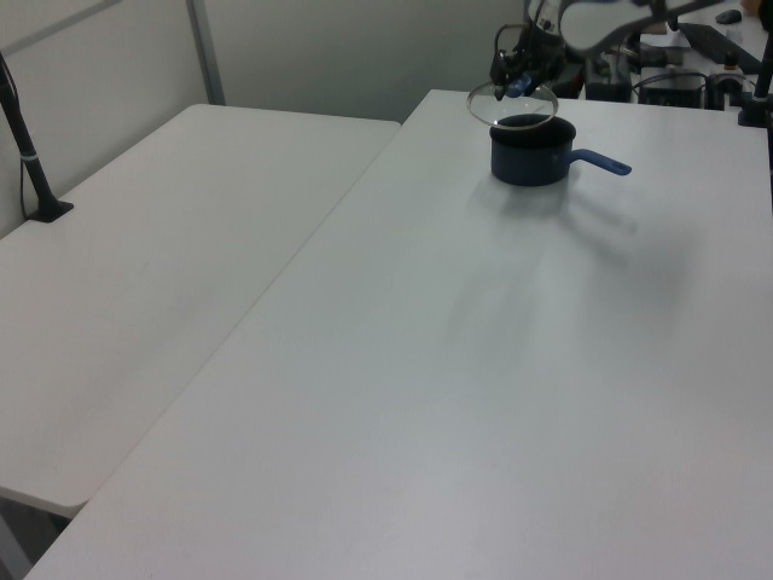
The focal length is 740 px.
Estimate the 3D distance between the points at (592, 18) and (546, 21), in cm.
16.1
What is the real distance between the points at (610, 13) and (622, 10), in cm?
1.7
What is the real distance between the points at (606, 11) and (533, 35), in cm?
21.4
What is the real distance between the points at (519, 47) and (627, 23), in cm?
26.7
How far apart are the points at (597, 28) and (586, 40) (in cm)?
2.4
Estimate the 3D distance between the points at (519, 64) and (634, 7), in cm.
30.1
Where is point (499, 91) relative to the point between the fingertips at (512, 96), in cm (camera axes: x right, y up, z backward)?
-3.0, -0.1, 3.6
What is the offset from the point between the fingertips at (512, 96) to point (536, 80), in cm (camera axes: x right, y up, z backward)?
3.9, 2.1, 2.7
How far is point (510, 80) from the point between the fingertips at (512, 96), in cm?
6.5
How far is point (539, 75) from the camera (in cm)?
131.0
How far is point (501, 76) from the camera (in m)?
1.29
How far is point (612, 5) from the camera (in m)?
1.01
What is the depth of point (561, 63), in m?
1.30
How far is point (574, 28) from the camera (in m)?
1.05
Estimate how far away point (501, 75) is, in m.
1.28
